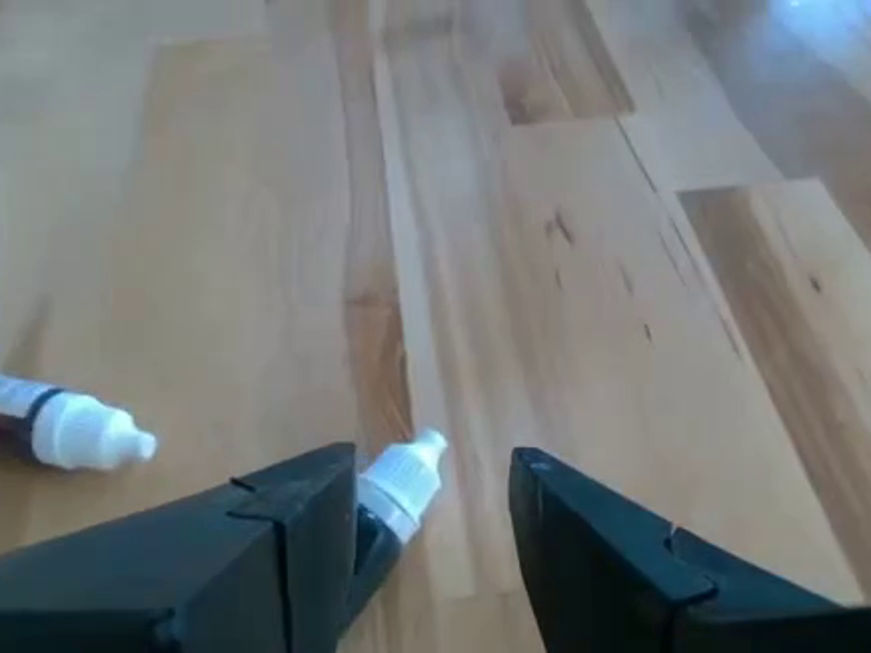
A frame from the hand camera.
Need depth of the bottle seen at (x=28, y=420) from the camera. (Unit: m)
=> Roughly 0.150 m.
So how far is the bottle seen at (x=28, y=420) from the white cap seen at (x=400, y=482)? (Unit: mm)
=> Roughly 88 mm.
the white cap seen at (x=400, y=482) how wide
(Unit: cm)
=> Roughly 1.4 cm.
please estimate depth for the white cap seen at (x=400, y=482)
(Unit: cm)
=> Roughly 13.7 cm.
